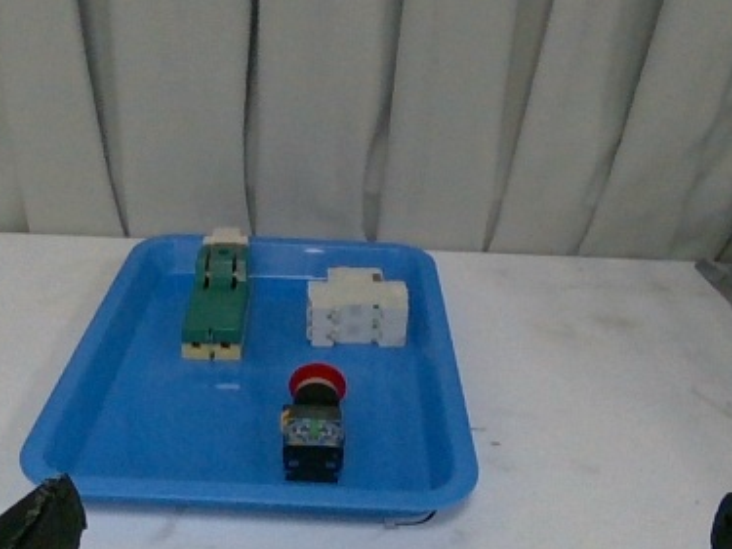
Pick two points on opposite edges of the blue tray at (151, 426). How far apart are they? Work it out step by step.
Physical span ~ 26.0 cm
Edges: (70, 364), (459, 385)
Span in pixels = sqrt((459 - 70)**2 + (385 - 364)**2) = 390 px
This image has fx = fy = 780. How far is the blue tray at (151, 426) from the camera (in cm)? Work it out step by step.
Depth = focal length * physical span / span in pixels = 780 * 26.0 / 390 = 52.0 cm
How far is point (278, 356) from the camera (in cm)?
59.1
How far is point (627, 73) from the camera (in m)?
0.657
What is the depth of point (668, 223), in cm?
72.0
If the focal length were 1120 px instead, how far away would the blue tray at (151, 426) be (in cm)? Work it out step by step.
Depth = focal length * physical span / span in pixels = 1120 * 26.0 / 390 = 74.7 cm
